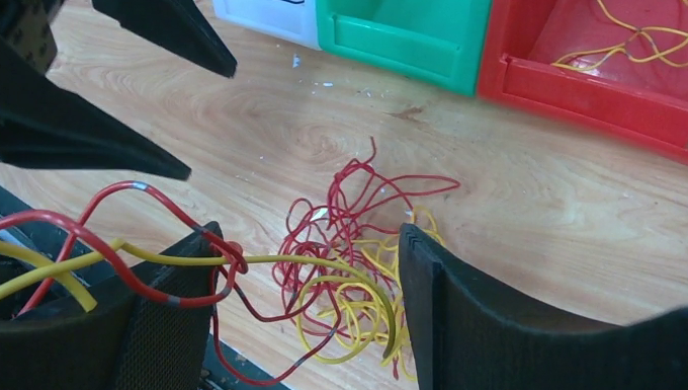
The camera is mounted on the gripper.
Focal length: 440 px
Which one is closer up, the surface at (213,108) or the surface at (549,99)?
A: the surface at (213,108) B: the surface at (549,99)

B

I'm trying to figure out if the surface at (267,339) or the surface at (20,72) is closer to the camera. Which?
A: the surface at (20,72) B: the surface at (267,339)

A

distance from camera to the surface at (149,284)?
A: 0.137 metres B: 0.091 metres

B

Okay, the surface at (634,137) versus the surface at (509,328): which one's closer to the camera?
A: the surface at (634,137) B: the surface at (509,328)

B

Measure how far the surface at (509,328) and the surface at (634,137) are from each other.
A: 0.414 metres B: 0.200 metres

B

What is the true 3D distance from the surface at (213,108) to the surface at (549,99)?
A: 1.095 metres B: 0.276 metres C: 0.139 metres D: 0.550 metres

B

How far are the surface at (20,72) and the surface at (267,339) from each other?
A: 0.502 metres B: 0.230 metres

B

